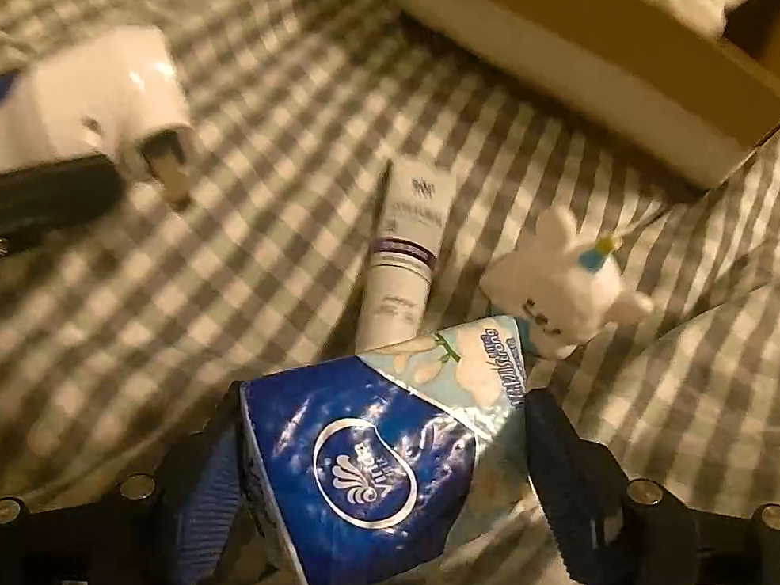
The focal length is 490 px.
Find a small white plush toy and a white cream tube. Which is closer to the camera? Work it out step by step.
Small white plush toy: pixel (560, 288), depth ≈ 16.6 cm
White cream tube: pixel (405, 249), depth ≈ 20.2 cm
Depths: 16.6 < 20.2
Closer to the camera: small white plush toy
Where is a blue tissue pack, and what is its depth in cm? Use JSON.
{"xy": [378, 455], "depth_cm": 9.7}
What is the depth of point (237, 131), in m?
0.209
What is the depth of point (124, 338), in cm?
16.7
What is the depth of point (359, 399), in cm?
10.1
